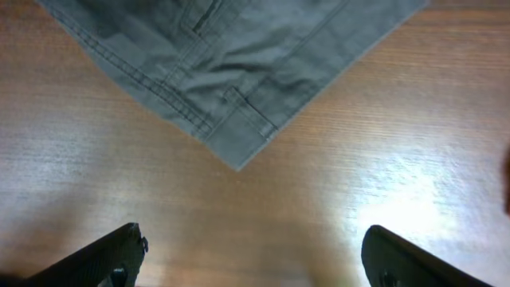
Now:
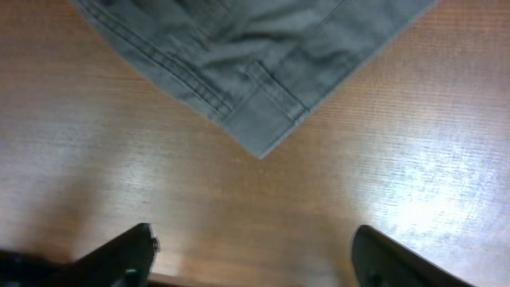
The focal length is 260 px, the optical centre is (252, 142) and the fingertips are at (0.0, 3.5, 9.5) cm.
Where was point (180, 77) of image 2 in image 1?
[166, 100]
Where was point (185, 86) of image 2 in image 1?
[171, 107]
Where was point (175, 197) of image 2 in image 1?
[159, 208]
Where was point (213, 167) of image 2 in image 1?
[195, 180]
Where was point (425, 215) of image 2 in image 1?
[381, 217]
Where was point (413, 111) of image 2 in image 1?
[365, 128]
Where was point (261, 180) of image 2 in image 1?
[238, 191]
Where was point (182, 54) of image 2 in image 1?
[168, 81]
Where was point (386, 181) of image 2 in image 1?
[346, 188]
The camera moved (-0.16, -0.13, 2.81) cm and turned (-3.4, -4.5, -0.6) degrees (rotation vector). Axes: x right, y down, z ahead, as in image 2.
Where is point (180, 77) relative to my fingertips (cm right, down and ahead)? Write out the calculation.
Match in image 1: (166, 100)
Lens distortion: small
Corrected for the turn = (166, 100) rotated by (3.4, 4.5, 0.6) degrees = (188, 84)
Parallax in x = 188 - 180 = 8 px, too small to triangulate
Depth: about 20.1 cm
Right of the camera = (x - centre x) * depth / focal length = (180 - 252) * 20.1 / 260 = -5.6 cm
Down from the camera = (y - centre y) * depth / focal length = (77 - 142) * 20.1 / 260 = -5.0 cm
From the fingertips = (right, down, depth) - fingertips = (-5.6, -5.0, 20.1) - (0.0, 3.5, 9.5) = (-5.6, -8.5, 10.6) cm
Would the fingertips close on that exact spot? no
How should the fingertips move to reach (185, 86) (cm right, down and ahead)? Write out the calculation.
Match in image 1: (171, 107)
Lens distortion: small
Corrected for the turn = (171, 107) rotated by (3.4, 4.5, 0.6) degrees = (193, 91)
Parallax in x = 193 - 185 = 8 px, too small to triangulate
Depth: about 20.3 cm
Right of the camera = (x - centre x) * depth / focal length = (185 - 252) * 20.3 / 260 = -5.2 cm
Down from the camera = (y - centre y) * depth / focal length = (86 - 142) * 20.3 / 260 = -4.4 cm
From the fingertips = (right, down, depth) - fingertips = (-5.2, -4.4, 20.3) - (0.0, 3.5, 9.5) = (-5.2, -7.9, 10.8) cm
Would the fingertips close on that exact spot? no
